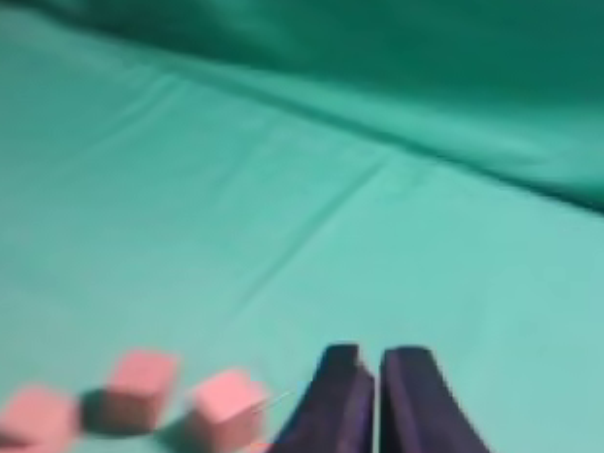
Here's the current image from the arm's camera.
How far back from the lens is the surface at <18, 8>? ~1030 mm.
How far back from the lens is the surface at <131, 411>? ~536 mm.
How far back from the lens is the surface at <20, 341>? ~596 mm.
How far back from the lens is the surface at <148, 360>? ~543 mm.
